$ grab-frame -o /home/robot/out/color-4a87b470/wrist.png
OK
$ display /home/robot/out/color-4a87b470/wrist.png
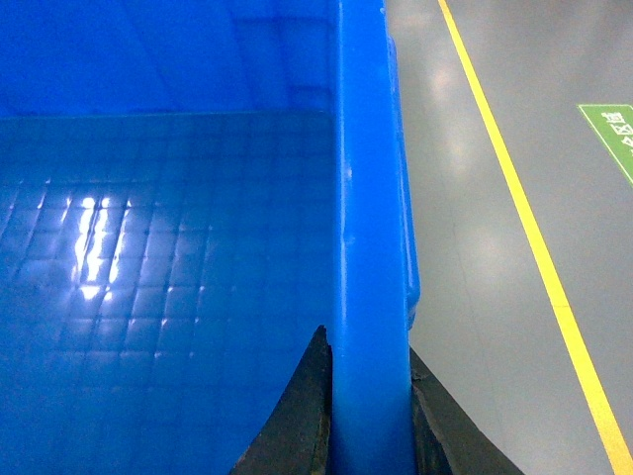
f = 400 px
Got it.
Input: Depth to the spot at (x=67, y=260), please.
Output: 26.8 centimetres.
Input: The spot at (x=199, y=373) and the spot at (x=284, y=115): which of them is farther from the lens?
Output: The spot at (x=284, y=115).
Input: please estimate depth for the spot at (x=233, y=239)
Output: 26.7 centimetres.
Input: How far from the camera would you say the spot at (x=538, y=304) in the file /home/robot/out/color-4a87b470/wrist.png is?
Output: 125.6 centimetres.
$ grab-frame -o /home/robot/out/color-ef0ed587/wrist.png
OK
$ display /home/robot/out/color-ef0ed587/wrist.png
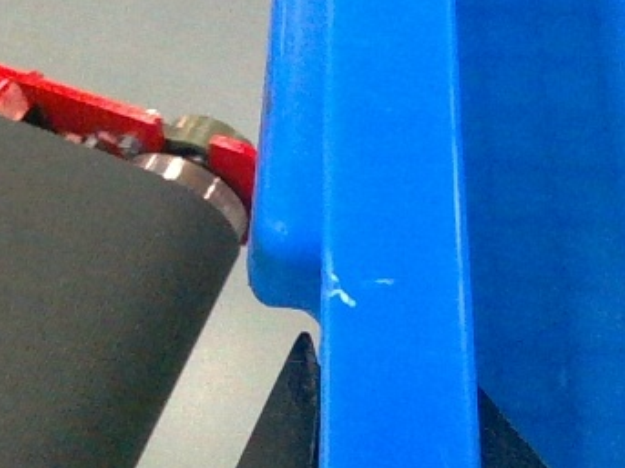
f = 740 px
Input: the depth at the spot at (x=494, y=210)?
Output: 25.1 centimetres.
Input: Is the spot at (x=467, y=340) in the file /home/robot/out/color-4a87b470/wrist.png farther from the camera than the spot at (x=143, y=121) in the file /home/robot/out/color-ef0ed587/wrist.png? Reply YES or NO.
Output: YES.
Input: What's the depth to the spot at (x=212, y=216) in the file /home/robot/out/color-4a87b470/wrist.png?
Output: 27.6 centimetres.
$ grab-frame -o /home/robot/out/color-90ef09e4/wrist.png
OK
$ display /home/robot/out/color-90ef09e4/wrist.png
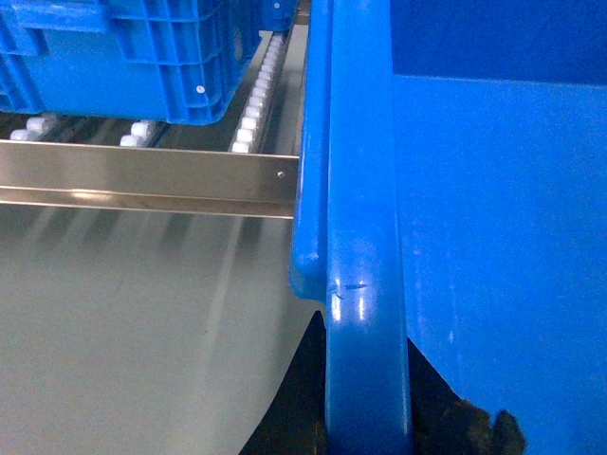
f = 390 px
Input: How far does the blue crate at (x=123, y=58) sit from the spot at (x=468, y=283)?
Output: 46.5 centimetres.
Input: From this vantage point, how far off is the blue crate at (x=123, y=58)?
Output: 46.0 centimetres.
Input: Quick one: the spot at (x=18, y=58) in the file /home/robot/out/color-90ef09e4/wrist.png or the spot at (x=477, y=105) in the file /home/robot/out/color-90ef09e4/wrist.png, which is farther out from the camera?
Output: The spot at (x=18, y=58) in the file /home/robot/out/color-90ef09e4/wrist.png.
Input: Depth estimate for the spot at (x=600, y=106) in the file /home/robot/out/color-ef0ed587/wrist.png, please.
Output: 26.3 centimetres.
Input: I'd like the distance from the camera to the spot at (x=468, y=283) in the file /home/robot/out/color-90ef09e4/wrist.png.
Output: 23.5 centimetres.
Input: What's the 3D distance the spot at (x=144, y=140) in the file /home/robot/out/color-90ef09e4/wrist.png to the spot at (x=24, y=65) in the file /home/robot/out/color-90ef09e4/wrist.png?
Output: 16.0 centimetres.
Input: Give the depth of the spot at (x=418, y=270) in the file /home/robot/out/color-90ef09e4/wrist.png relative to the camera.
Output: 23.7 centimetres.
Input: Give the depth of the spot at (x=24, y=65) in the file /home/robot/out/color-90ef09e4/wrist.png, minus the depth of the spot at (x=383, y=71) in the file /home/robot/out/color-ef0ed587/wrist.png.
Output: 39.7 centimetres.
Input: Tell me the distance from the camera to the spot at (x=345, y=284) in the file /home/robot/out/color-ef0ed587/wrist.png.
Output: 7.3 centimetres.
